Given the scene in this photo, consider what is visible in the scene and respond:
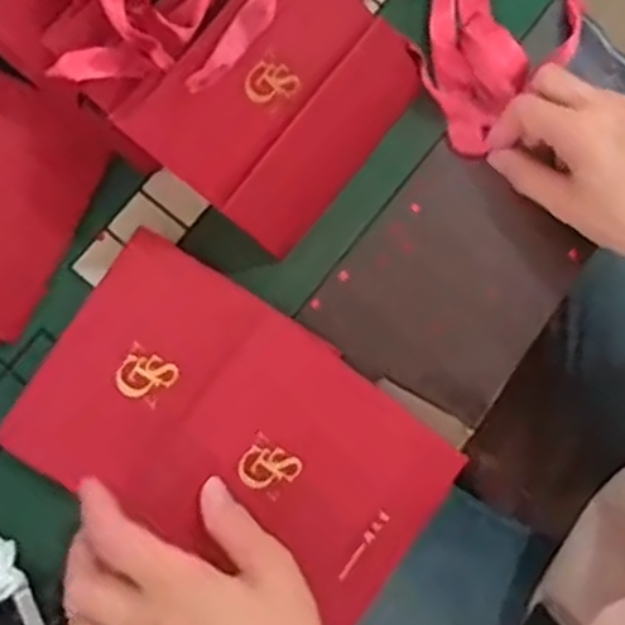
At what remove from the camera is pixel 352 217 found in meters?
0.487

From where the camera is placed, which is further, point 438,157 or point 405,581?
point 405,581

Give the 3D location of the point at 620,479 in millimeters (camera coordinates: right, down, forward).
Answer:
(188, 99, 507)

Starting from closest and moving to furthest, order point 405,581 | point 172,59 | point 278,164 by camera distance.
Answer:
point 172,59, point 278,164, point 405,581

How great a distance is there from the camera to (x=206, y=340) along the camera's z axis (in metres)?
0.486

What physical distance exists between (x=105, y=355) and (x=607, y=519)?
30.5cm

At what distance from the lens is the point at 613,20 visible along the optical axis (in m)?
0.498

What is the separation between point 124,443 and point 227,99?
7.68 inches

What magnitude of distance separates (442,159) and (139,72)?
0.187 m

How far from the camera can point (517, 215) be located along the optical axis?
48.5 centimetres

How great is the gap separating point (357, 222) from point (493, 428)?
1.359ft

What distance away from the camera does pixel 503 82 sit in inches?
18.39

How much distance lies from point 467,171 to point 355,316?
110mm

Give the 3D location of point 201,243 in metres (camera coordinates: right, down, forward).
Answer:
(-0.064, -0.043, 0.489)

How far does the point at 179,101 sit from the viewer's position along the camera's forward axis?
0.403 m

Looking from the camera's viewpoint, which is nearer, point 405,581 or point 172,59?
point 172,59

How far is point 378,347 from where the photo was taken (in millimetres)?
489

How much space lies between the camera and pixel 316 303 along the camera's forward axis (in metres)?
0.491

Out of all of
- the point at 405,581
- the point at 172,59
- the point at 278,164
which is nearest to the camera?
the point at 172,59

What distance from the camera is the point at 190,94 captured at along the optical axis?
0.403 m

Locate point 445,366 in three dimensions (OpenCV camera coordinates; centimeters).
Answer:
(7.8, 2.9, 48.6)

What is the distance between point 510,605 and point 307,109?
350mm
